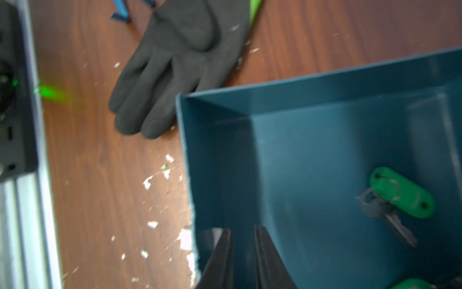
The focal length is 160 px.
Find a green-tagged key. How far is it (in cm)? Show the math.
Position in the image: (398, 191)
Opposite edges: (395, 205), (409, 180)
Apparent span = √((409 − 395)² + (205 − 180)²) = 29 px
True span ≈ 2.2 cm
Distance from the camera = focal length × true span / apparent span = 160 × 2.2 / 29 = 12.1 cm
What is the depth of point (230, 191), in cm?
15.5
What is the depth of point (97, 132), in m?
0.179
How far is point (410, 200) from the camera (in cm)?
12.7
